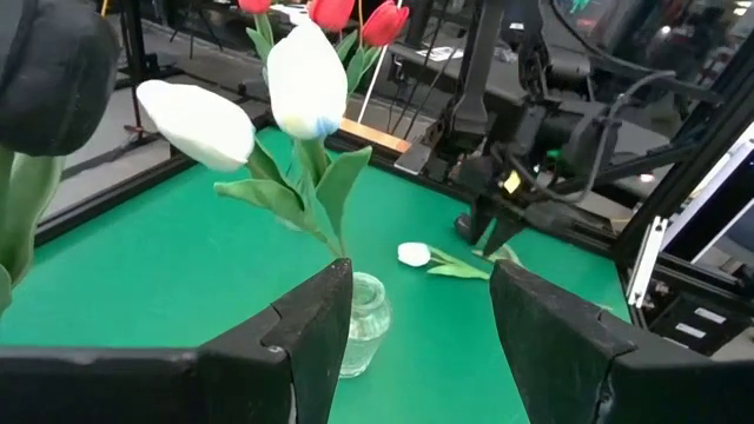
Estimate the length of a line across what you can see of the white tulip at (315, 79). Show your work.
True size ≈ 3.1 cm
Opposite edges: (269, 86), (345, 76)
Size in the image = √((345 - 269)² + (86 - 76)²) = 77 px
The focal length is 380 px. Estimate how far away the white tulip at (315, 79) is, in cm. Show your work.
Depth = focal length · true size / size in the image = 380 · 3.1 / 77 = 15.3 cm
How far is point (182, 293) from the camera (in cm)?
41.3
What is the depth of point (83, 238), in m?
0.44
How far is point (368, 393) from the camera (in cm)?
37.6
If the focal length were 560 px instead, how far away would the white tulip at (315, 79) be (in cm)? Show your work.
Depth = focal length · true size / size in the image = 560 · 3.1 / 77 = 22.5 cm
